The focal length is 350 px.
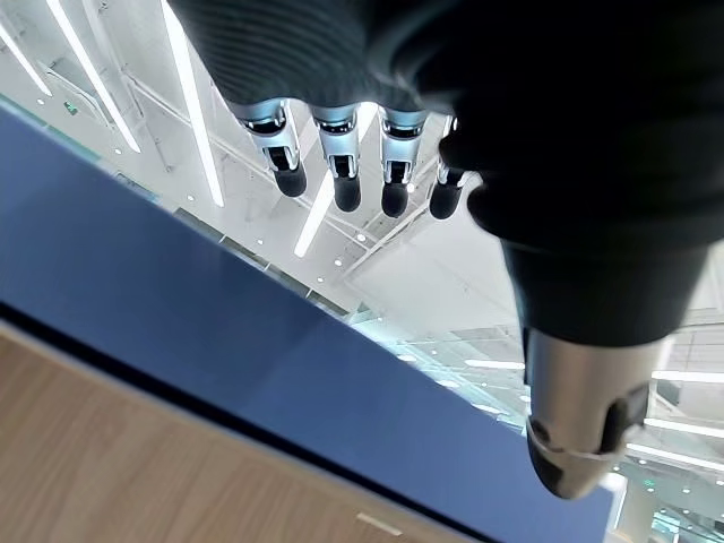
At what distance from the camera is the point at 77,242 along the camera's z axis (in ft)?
0.36

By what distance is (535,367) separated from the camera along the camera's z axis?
0.246 ft

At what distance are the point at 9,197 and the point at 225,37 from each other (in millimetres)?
88

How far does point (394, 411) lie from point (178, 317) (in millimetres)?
89

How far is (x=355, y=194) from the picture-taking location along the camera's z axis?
0.17 meters

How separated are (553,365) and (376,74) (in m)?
0.07

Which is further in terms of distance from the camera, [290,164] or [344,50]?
[290,164]

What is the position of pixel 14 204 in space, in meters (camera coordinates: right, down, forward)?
(-0.105, -0.025, 0.104)

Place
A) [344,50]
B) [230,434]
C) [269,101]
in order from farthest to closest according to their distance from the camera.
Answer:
[230,434] → [269,101] → [344,50]

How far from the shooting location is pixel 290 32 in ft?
0.21

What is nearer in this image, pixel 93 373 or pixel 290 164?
pixel 93 373

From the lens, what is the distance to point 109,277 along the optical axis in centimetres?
11.1

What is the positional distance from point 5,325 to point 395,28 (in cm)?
12.7

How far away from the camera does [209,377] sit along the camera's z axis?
11.8 cm

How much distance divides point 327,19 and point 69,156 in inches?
4.10

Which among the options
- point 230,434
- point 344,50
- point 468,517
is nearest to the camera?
point 344,50

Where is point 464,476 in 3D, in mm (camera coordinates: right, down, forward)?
(41, 82, 155)

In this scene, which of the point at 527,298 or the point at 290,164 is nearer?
the point at 527,298

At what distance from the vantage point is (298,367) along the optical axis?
132 millimetres

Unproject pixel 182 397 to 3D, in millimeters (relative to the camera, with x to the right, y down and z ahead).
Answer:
(-60, 35, 114)

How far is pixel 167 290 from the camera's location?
11.8cm

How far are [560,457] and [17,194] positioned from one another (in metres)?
0.16

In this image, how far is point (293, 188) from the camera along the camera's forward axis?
0.513 ft
